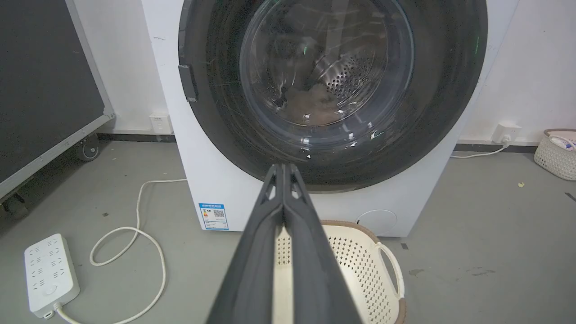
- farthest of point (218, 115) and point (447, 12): Point (218, 115)
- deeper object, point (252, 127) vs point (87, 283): Point (87, 283)
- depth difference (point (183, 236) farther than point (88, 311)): 178mm
